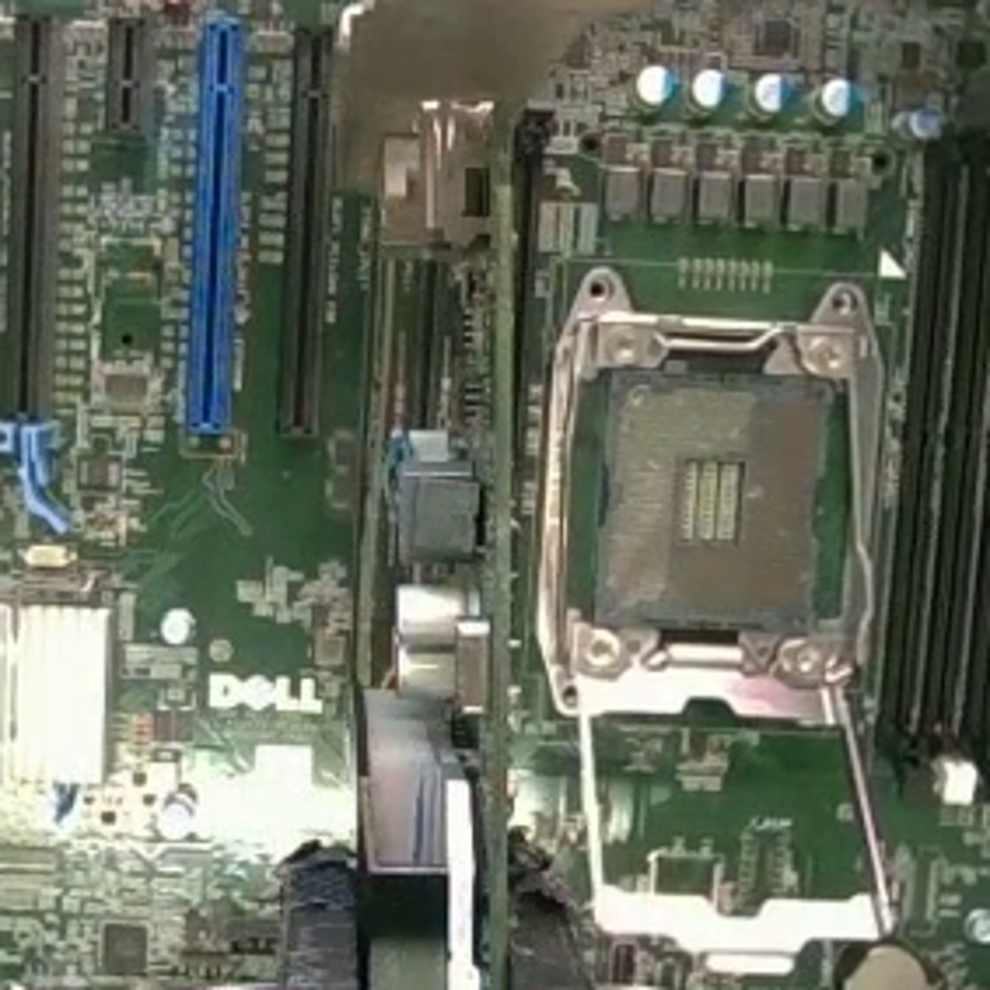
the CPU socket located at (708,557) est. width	76 mm
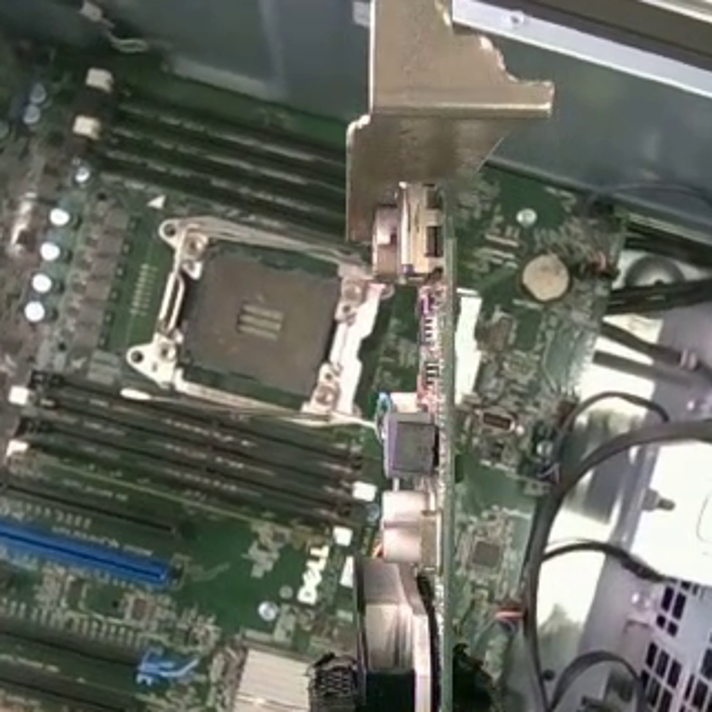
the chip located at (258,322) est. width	62 mm
